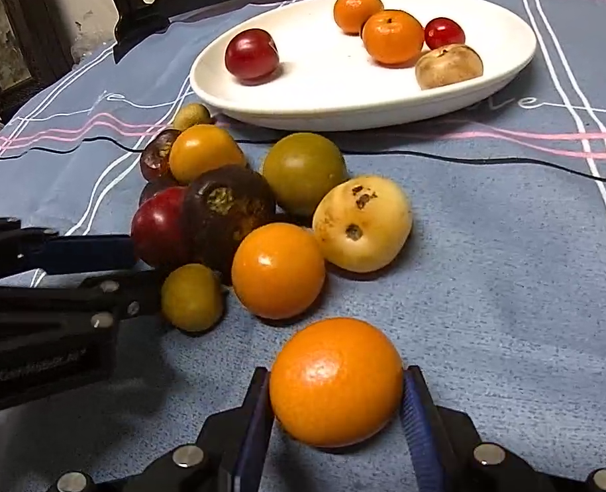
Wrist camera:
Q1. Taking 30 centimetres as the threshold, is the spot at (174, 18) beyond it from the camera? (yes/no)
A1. Yes.

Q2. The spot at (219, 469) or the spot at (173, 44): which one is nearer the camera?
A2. The spot at (219, 469) is the nearer one.

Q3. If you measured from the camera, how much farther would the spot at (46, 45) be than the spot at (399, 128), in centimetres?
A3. The gap is 100.3 centimetres.

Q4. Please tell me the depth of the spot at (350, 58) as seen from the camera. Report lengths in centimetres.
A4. It's roughly 29.5 centimetres from the lens.

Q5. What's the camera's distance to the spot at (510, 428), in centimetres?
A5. Roughly 10.6 centimetres.

